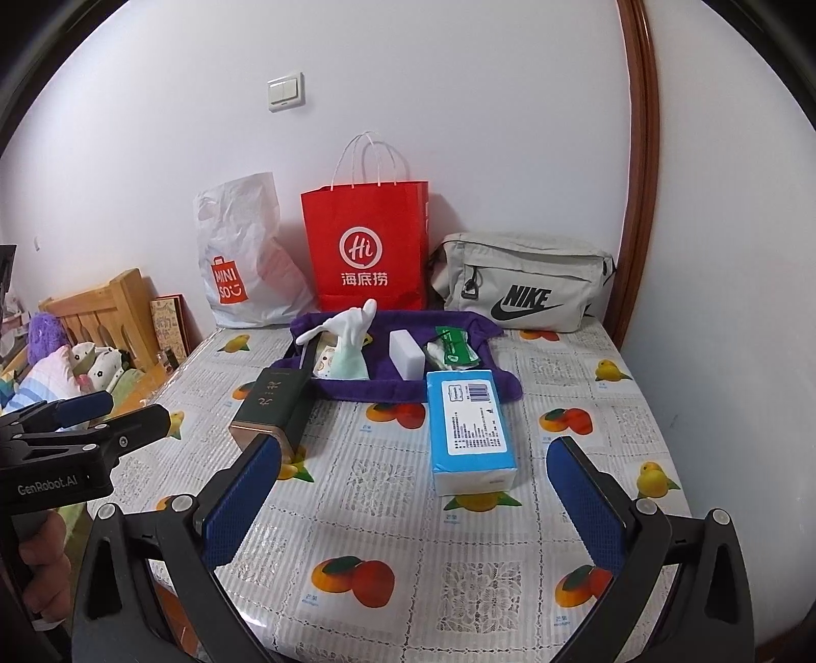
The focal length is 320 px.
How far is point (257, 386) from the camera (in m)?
0.39
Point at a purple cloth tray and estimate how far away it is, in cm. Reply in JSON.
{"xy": [408, 390], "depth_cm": 43.9}
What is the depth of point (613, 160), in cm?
51.7
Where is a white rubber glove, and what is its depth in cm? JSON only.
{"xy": [347, 336], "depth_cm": 47.7}
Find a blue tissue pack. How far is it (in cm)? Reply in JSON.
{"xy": [469, 423], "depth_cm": 34.3}
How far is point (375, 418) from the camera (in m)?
0.43
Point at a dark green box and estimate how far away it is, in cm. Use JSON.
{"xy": [270, 408], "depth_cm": 35.9}
